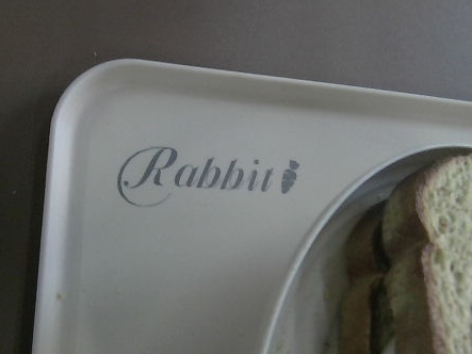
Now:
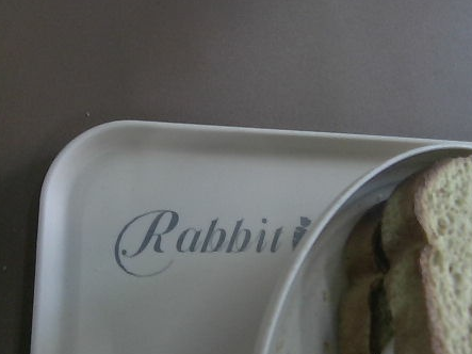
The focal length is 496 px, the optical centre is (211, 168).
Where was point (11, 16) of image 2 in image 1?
out of view
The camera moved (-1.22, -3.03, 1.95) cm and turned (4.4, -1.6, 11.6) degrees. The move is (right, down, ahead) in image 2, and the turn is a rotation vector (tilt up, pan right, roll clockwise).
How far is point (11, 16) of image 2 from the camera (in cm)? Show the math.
Same point in image 1: out of view, so can't triangulate
Depth ≈ 23.2 cm
